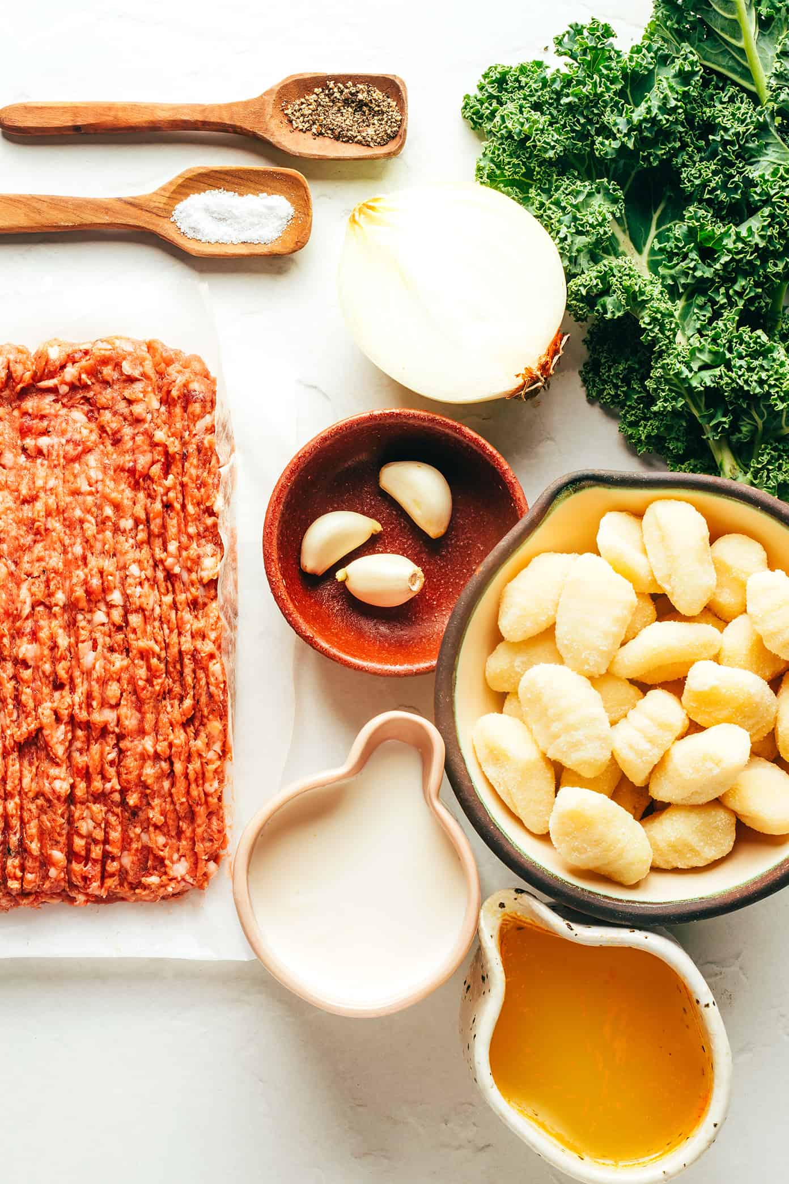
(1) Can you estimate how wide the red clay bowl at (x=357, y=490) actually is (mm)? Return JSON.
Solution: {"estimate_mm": 93}
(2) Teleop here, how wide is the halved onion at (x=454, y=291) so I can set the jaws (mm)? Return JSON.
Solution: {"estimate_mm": 72}
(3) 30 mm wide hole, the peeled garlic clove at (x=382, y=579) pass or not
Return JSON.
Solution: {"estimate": true}
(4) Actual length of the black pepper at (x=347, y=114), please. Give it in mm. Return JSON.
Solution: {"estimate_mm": 43}
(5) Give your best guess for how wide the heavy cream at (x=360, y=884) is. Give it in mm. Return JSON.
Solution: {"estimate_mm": 72}
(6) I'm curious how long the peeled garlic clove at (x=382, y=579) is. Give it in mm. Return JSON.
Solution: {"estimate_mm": 29}
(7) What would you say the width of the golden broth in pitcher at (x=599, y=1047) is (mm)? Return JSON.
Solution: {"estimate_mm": 65}
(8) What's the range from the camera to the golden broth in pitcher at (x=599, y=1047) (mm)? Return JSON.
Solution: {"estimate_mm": 431}
